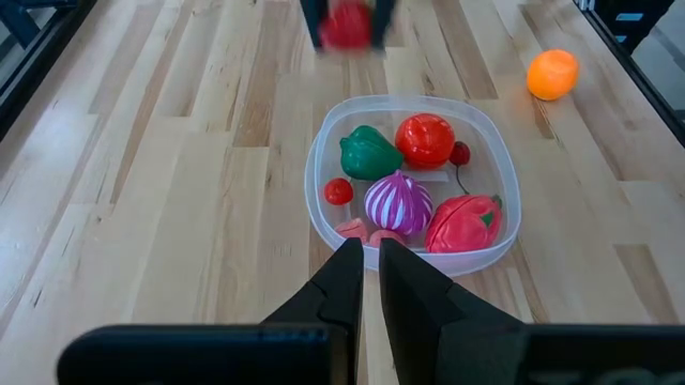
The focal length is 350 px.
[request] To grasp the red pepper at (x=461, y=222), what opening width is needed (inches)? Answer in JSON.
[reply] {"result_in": 2.1}
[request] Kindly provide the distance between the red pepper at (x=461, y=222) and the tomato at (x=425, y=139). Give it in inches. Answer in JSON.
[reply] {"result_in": 3.3}
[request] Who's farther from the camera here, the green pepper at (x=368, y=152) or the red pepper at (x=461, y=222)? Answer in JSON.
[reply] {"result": "green pepper"}
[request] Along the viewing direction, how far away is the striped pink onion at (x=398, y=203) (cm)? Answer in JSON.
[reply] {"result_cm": 28.2}
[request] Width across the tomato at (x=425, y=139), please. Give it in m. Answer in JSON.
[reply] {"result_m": 0.055}
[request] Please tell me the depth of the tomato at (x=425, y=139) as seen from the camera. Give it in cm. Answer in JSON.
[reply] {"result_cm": 31.0}
